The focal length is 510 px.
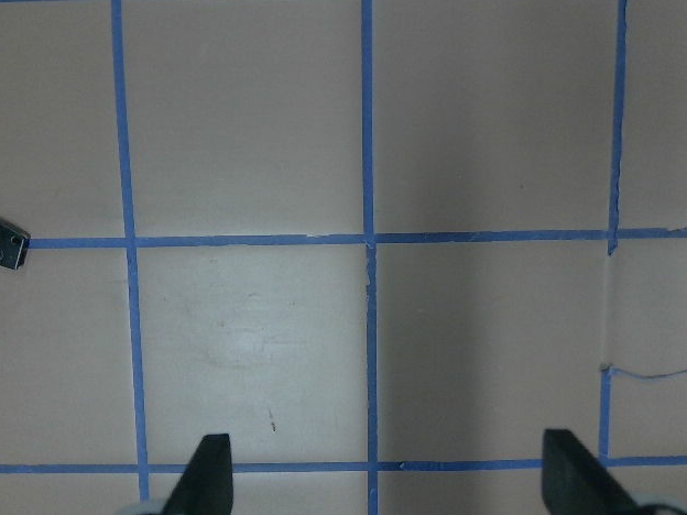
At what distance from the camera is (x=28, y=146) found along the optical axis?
0.499 meters

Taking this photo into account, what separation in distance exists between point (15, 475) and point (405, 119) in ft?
1.802

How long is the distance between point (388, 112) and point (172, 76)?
21.1cm

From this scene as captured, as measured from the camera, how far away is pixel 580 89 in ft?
1.607

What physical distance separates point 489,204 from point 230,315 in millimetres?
282

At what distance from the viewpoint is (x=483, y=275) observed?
0.511 m

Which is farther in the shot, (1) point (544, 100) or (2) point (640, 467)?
(2) point (640, 467)

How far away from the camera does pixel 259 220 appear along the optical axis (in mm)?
506

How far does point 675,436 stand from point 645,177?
273mm

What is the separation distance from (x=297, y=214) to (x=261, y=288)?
0.276ft

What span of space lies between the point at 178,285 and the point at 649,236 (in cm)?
47.3

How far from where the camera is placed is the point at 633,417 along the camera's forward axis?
52.7cm

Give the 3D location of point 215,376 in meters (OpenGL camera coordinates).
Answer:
(-0.132, -0.123, -0.524)

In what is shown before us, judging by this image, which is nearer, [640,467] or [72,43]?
[72,43]

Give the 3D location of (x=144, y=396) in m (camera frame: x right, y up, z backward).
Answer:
(-0.205, -0.144, -0.527)

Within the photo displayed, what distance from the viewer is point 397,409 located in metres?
0.527

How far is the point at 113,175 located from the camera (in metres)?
0.502

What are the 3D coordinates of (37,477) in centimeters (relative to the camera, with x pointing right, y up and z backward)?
(-32.3, -23.3, -53.8)

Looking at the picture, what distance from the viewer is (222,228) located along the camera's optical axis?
1.664ft

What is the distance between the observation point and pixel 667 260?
508 millimetres
